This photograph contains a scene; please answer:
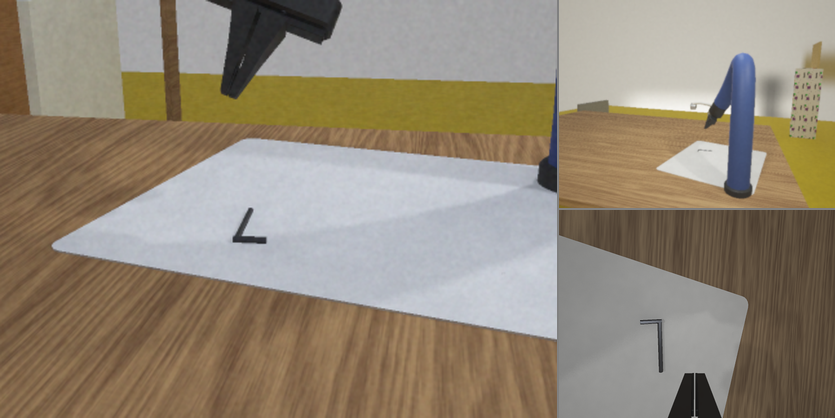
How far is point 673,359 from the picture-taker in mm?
215

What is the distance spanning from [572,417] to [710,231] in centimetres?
28.7

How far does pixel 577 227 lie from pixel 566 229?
10mm

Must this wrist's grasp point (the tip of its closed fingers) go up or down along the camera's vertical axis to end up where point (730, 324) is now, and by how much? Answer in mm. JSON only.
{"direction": "up", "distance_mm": 26}

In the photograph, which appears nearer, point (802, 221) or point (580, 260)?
point (580, 260)

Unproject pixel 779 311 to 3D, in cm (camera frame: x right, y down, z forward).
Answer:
(14.9, -0.5, 28.2)

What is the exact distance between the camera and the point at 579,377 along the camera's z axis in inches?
6.97

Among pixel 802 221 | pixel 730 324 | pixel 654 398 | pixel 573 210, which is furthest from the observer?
pixel 802 221

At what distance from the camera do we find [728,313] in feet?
0.793

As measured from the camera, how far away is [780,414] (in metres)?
0.299

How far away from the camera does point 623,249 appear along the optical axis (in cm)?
18.6

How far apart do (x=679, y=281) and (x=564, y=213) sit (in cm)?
13.9

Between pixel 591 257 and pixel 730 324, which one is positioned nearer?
pixel 591 257

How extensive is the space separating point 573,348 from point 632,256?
0.124 m

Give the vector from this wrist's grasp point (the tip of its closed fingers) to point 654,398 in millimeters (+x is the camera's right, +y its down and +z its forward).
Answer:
(-55, 70, 102)

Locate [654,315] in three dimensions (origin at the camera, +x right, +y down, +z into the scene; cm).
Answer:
(-5.4, 0.2, 20.3)

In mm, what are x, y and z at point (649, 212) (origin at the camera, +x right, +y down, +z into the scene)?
(-59, -125, 194)

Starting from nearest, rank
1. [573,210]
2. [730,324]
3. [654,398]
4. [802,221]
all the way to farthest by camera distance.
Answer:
[573,210] → [654,398] → [730,324] → [802,221]

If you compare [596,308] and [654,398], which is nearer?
[596,308]

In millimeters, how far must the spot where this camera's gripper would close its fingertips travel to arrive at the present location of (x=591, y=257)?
169

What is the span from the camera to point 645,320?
195 mm

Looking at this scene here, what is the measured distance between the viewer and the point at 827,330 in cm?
33.5

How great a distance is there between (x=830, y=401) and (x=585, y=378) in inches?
18.82

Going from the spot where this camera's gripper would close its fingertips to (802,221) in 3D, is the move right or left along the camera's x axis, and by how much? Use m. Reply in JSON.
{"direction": "right", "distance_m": 0.196}

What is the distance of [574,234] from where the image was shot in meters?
0.169

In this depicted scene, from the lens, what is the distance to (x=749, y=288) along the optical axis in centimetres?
25.5

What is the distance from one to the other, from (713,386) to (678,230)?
0.749 ft
